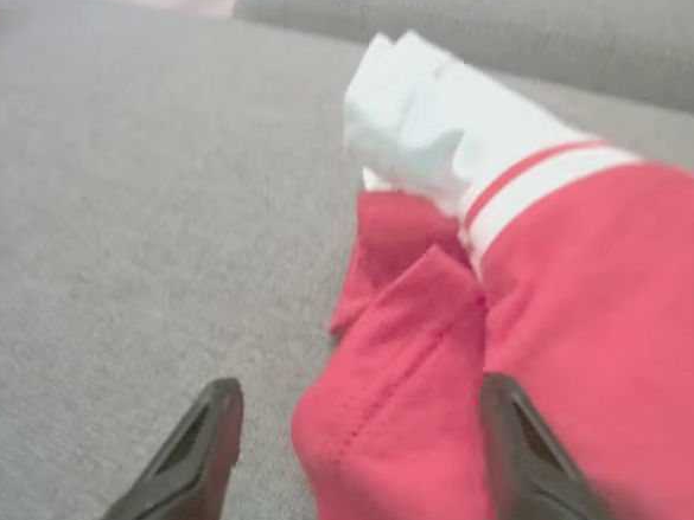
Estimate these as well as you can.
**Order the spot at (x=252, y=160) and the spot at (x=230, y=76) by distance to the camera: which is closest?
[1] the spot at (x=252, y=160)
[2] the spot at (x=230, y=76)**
1

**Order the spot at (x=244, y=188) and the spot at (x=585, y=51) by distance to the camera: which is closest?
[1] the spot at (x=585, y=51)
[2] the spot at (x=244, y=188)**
2

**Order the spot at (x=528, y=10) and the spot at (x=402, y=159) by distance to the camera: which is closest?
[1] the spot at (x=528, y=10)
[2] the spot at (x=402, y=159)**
2

